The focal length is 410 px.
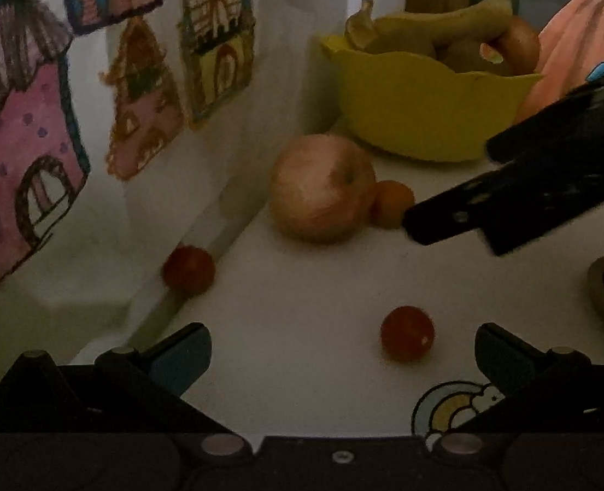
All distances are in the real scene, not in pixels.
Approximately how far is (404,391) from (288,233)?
131mm

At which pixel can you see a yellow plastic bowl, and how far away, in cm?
[425,107], 29.5 cm

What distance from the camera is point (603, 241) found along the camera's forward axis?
0.260 m

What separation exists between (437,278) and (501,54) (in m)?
0.198

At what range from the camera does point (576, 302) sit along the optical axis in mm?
204

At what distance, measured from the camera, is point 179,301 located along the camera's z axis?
20.6cm

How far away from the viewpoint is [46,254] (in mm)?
113

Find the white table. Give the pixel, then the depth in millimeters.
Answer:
[295, 333], 193 millimeters

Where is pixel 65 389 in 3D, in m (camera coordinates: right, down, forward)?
(-0.052, 0.031, 0.074)

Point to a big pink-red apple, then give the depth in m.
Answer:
(320,188), 0.222 m

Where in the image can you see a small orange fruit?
(393, 203)

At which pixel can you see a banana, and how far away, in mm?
[447,21], 305 mm

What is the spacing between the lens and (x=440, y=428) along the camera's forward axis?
0.148 metres

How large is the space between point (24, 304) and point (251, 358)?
0.103 metres

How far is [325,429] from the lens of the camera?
0.491ft

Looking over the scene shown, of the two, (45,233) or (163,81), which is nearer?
(45,233)

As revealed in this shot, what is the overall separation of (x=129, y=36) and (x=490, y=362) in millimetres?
170

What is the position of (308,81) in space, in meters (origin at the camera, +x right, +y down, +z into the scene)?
(0.004, -0.144, 0.341)

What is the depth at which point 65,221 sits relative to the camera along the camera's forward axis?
11.9 centimetres

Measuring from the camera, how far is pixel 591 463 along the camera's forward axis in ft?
0.146

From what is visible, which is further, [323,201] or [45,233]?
[323,201]

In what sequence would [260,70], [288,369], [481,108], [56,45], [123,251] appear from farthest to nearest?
1. [481,108]
2. [260,70]
3. [288,369]
4. [123,251]
5. [56,45]
